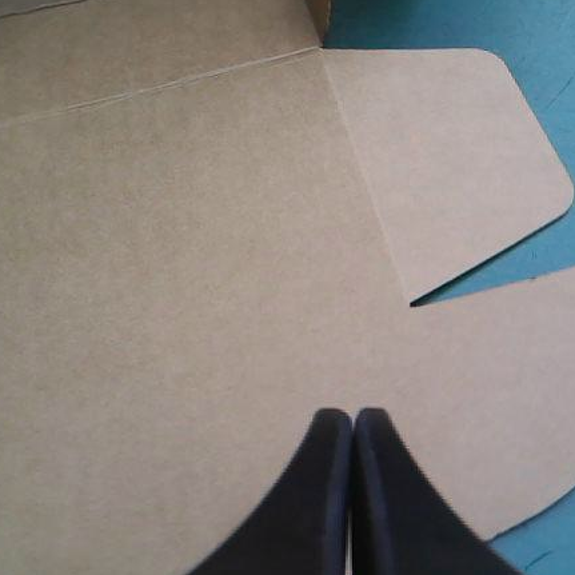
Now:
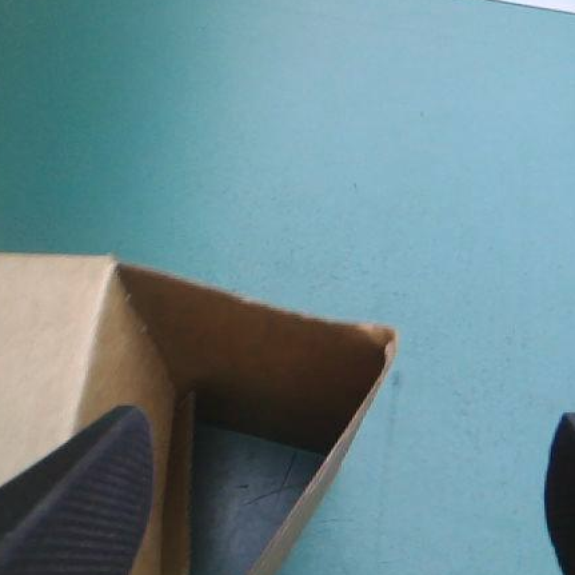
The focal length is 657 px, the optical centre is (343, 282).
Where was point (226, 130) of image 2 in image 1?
out of view
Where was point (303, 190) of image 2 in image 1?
out of view
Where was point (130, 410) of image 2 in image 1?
on the gripper
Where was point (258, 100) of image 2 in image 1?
out of view
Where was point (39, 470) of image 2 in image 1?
on the gripper
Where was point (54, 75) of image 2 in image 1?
out of view
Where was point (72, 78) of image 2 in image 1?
out of view
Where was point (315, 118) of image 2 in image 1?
out of view
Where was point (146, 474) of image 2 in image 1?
on the gripper
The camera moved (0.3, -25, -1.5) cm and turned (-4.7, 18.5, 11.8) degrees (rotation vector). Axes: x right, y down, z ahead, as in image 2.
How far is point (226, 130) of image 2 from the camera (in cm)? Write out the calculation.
Match in image 1: out of view, so can't triangulate
Depth by eye ≈ 48.8 cm
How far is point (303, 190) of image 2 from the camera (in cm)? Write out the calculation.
Match in image 1: out of view, so can't triangulate
Depth by eye ≈ 47.4 cm
